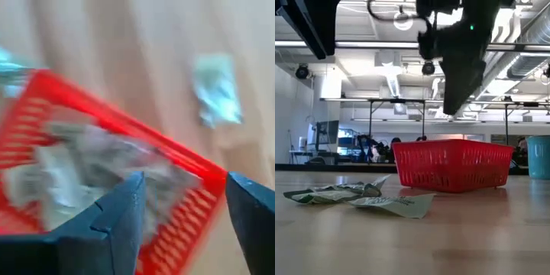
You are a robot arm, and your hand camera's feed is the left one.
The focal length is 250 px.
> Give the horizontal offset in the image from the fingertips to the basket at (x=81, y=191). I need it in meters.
Left by 0.075 m
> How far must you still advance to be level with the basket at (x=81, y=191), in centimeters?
Around 6.7 cm
